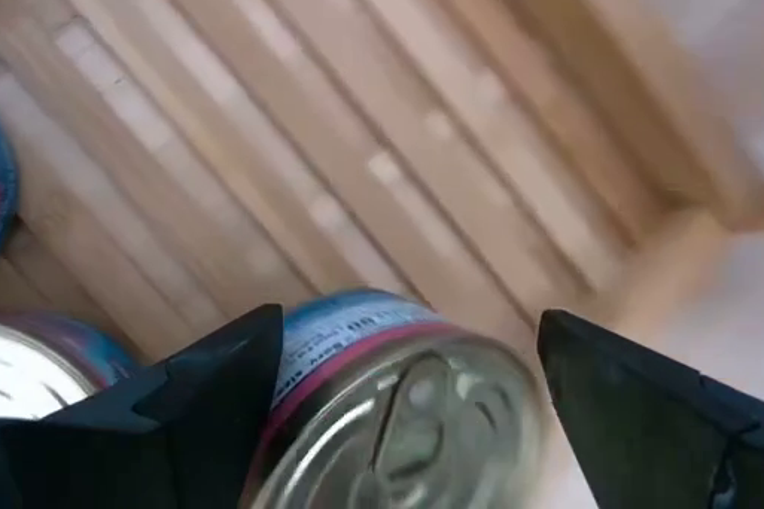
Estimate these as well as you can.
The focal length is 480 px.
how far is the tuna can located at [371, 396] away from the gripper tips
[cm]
1.9 centimetres
